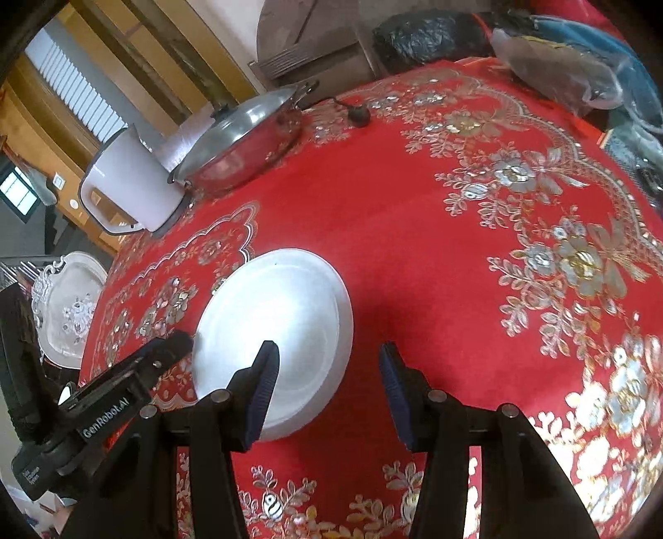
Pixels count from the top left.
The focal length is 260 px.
1. How far away does point <355, 284> sit from the point where this was shot in metres? Digits only.
0.203
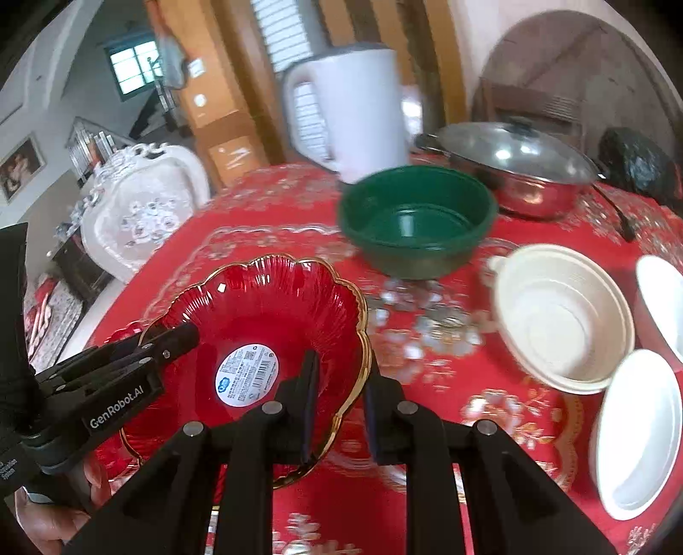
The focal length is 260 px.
2. How far away does point <415, 141> sit from the point where this was shot in metres? Digits only.
0.353
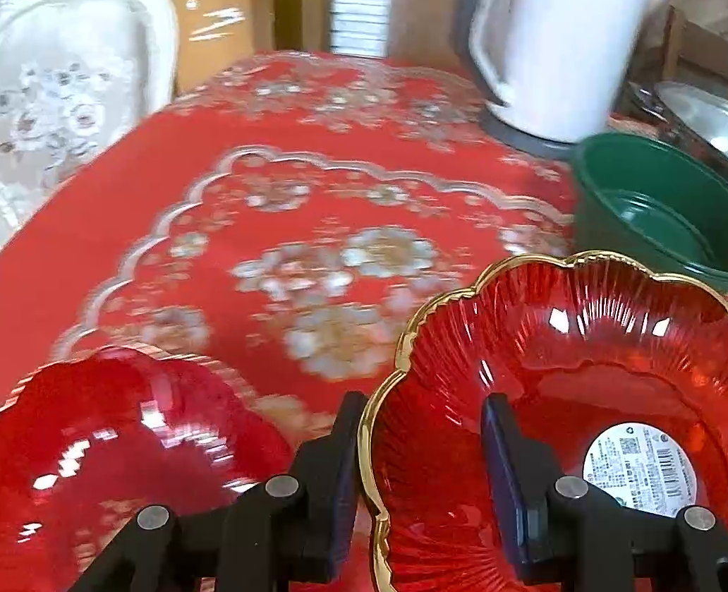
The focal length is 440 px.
3. How far away does point <149, 77> sit from the point where this was shot in metres? Digits only.
0.628
